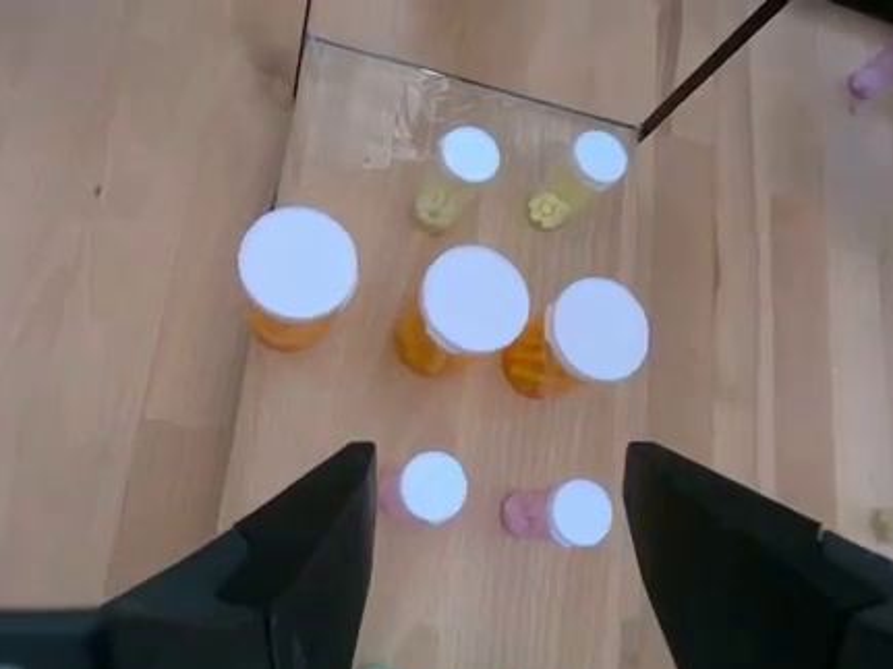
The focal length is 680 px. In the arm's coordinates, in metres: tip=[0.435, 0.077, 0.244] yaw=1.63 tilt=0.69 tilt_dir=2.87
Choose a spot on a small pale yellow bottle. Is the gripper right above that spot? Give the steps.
Small pale yellow bottle: at (587, 168)
Going straight down, the gripper lands at: (318, 545)
Error right in the picture ≈ 0.100 m
Error up in the picture ≈ 0.163 m
Picture right, in the arm's axes = (cos(yaw), sin(yaw)) = (cos(1.63), sin(1.63)) = (-0.059, 0.998)
Picture up, in the arm's axes = (-sin(yaw), cos(yaw)) = (-0.998, -0.059)
Move = error right · picture right + error up · picture up = 0.100 · (-0.059, 0.998) + 0.163 · (-0.998, -0.059) = (-0.169, 0.090) m
Goal = tip + move = (0.435, 0.077) + (-0.169, 0.090) = (0.266, 0.167) m
Length of the move = √((-0.169)² + 0.090²) = 0.191 m
Lined up (within 0.02 m)? 0.191 ≥ 0.02, so no
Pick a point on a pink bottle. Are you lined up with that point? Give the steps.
Pink bottle: at (560, 514)
Going straight down, the gripper lands at: (318, 545)
Error right in the picture ≈ 0.083 m
Error up in the picture ≈ 0.009 m
Picture right, in the arm's axes = (cos(yaw), sin(yaw)) = (cos(1.63), sin(1.63)) = (-0.059, 0.998)
Picture up, in the arm's axes = (-sin(yaw), cos(yaw)) = (-0.998, -0.059)
Move = error right · picture right + error up · picture up = 0.083 · (-0.059, 0.998) + 0.009 · (-0.998, -0.059) = (-0.014, 0.082) m
Goal = tip + move = (0.435, 0.077) + (-0.014, 0.082) = (0.421, 0.159) m
Length of the move = √((-0.014)² + 0.082²) = 0.083 m
Lined up (within 0.02 m)? 0.083 ≥ 0.02, so no
